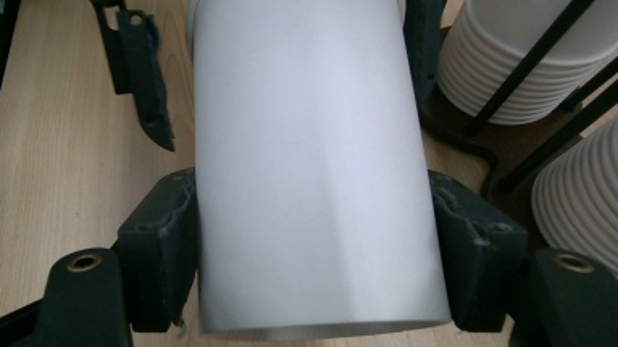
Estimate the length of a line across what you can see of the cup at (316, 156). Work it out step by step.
True span ≈ 5.4 cm
Edge pixels: (195, 162), (424, 152)
Apparent span = √((424 − 195)² + (162 − 152)²) = 229 px
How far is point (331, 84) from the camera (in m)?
0.07
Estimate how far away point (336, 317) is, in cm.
6.3
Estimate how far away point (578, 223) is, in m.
0.16
